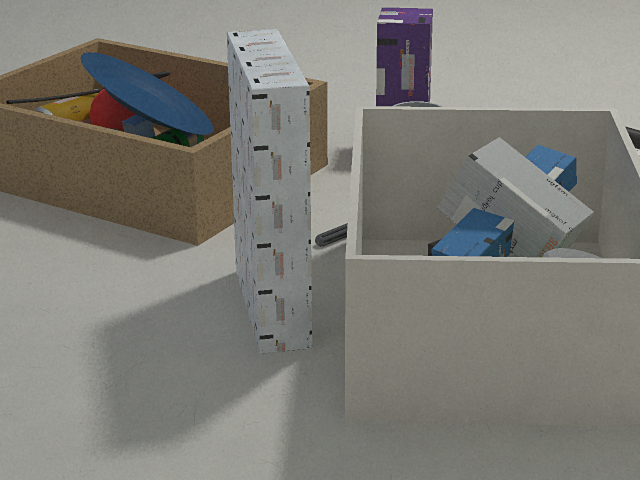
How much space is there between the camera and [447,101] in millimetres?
2039

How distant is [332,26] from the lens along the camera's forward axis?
2.416 metres

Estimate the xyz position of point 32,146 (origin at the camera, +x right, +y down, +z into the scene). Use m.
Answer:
(-0.366, -0.119, 1.666)

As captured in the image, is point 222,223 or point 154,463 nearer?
point 154,463

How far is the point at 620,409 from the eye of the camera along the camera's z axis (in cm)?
121.2

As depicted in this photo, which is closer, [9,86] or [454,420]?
[454,420]

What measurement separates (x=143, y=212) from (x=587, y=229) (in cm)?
53.8

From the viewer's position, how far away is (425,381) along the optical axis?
1.209 meters

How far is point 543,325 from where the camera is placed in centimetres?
117.8

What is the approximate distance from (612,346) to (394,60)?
2.206 feet

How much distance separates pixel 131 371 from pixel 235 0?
140.6 centimetres

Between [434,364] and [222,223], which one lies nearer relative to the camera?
[434,364]

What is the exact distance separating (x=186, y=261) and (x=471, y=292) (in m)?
0.473

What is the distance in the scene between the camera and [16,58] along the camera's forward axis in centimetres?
225.4

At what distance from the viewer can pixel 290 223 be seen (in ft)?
4.225

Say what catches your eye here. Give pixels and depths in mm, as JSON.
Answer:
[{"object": "box", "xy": [516, 199], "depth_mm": 1299}, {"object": "cube", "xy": [138, 126], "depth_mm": 1675}]

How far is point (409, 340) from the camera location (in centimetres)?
119.1

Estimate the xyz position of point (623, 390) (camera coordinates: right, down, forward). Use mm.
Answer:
(279, 138, 1203)
